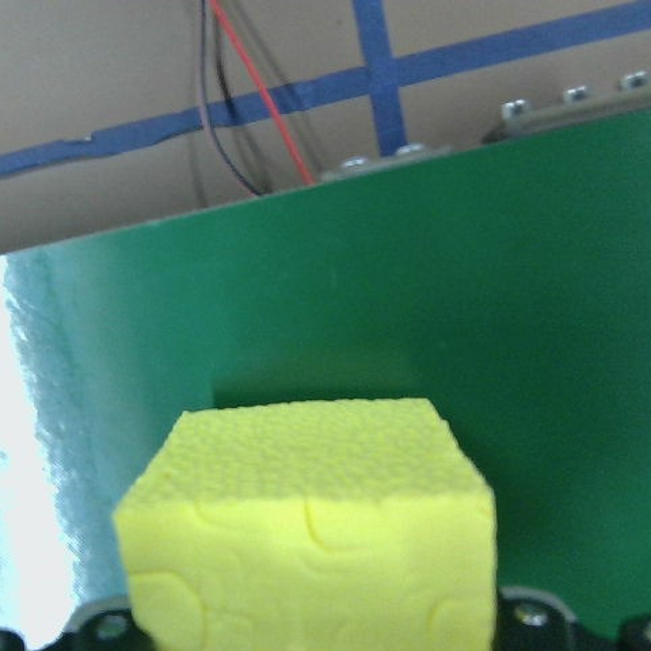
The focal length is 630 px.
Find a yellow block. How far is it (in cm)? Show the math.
Location: (300, 525)
Endpoints: (115, 524), (494, 524)
Apparent size = 494 - 115 = 379 px
Physical size ≈ 6.3 cm
Distance from the camera = focal length · physical size / apparent size = 630 · 6.3 / 379 = 10.5 cm
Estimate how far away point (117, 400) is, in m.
0.170
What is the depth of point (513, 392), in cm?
15.8
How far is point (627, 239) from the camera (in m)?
0.150
